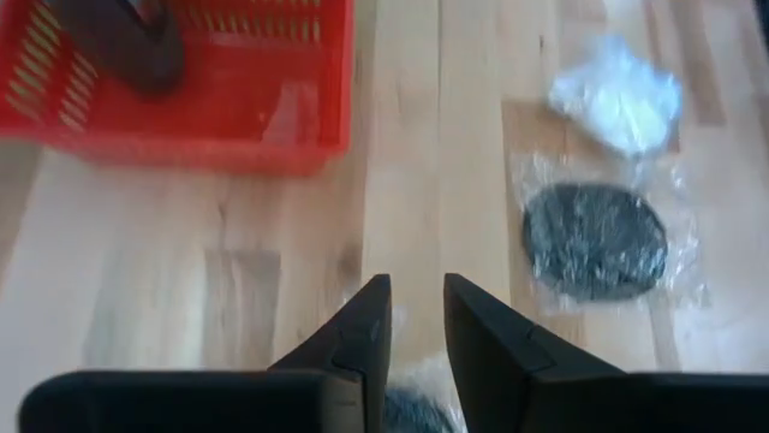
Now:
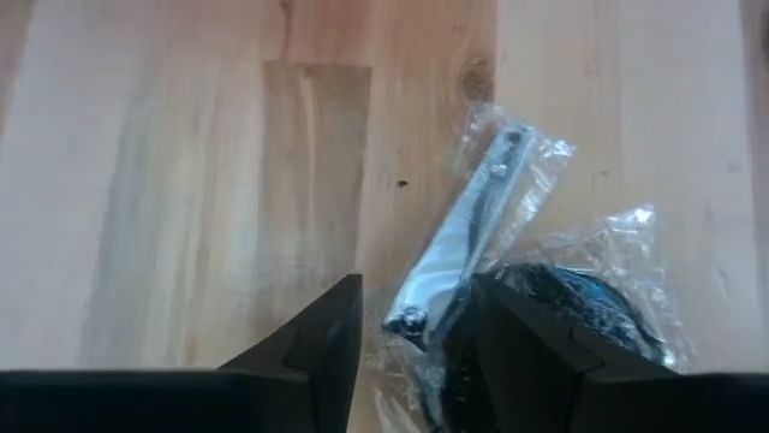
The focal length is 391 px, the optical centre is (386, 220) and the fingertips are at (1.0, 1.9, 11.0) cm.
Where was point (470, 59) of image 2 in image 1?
[346, 247]
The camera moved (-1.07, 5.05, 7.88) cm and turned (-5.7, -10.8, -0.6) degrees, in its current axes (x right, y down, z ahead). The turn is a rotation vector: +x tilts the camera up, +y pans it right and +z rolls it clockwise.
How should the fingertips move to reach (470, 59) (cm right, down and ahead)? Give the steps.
Match in image 1: (346, 247)
Lens distortion: small
Corrected for the turn = (346, 247) rotated by (5.7, 10.8, 0.6) degrees = (420, 208)
Shift in y = 208 − 59 = 149 px
Pixels from centre = 208 − 220 = -12 px
Depth = (focal length × move down − pixels from centre × move ahead) / shift = (391 × 5.05 − (-12) × 7.88) / 149 = (1974.55 − (-94.56)) / 149 = 2069.11 / 149 = 13.9 cm
Right of the camera = (x − centre x) × depth / focal length = (470 − 386) × 13.9 / 391 = 3.0 cm
Down from the camera = (y − centre y) × depth / focal length = (59 − 220) × 13.9 / 391 = -5.7 cm
Offset = (right, down, depth) − fingertips = (3.0, -5.7, 13.9) − (1.0, 1.9, 11.0) = (2.0, -7.6, 2.9) cm
Between the fingers? no
